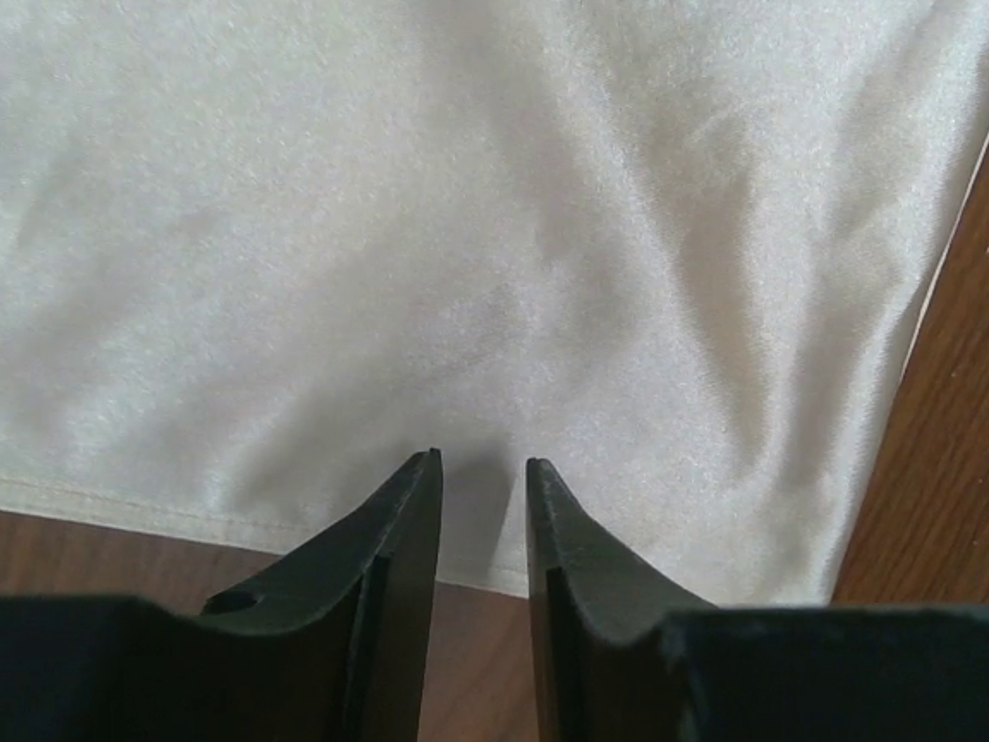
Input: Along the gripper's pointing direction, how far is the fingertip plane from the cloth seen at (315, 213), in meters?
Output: 0.043m ahead.
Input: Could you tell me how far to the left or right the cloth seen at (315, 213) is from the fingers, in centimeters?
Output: That's 3.7cm to the left.
